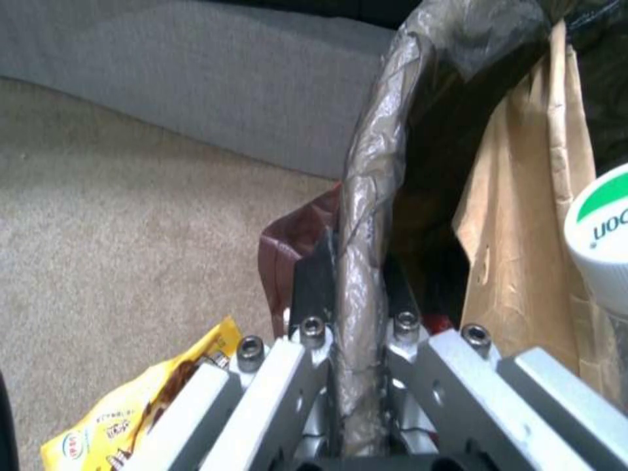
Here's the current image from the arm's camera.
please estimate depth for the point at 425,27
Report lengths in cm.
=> Estimated at 12.2cm.
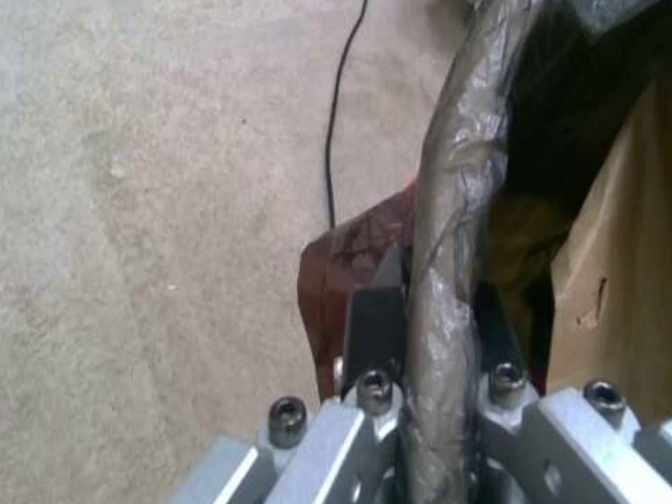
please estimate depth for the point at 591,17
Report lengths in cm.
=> Estimated at 12.6cm.
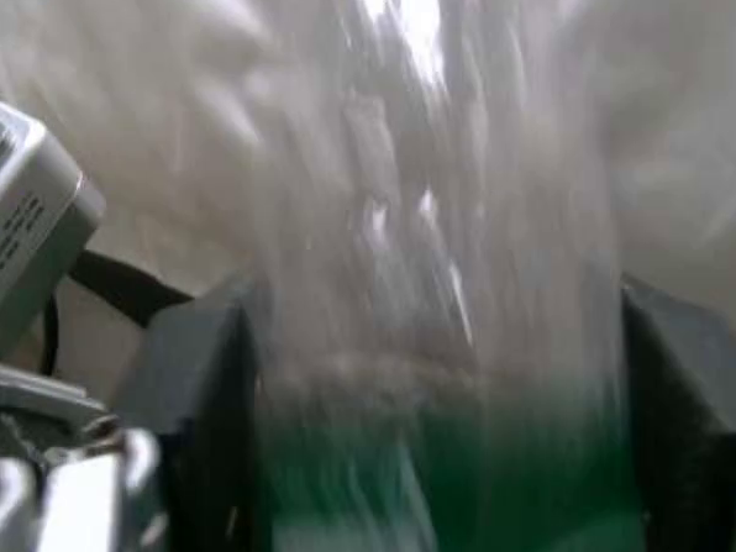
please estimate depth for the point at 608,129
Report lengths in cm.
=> Estimated at 18.0cm.
